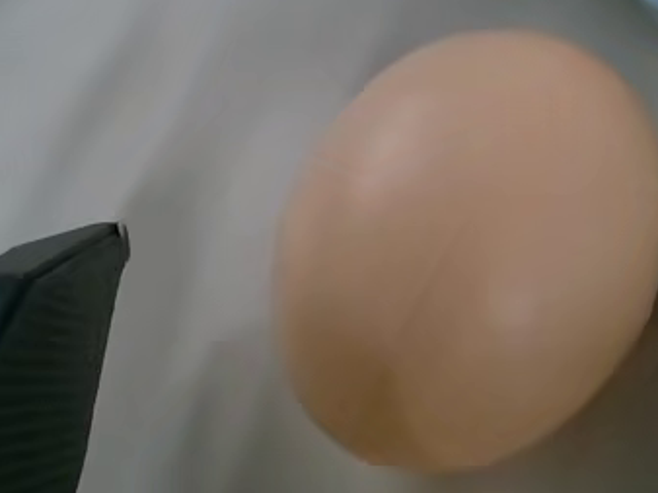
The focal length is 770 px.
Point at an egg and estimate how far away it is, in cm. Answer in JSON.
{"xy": [477, 219], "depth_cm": 7.4}
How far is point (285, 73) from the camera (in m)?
0.135
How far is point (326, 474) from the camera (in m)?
0.095
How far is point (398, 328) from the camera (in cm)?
7.4
